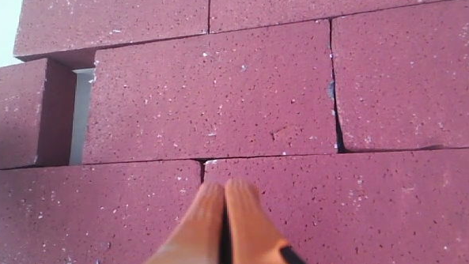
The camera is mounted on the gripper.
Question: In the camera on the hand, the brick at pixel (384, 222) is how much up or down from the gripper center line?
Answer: Estimate: 4.1 inches down.

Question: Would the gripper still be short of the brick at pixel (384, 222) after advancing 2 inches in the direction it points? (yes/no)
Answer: yes

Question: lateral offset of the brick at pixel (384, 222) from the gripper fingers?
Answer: Estimate: 4.5 inches to the right.

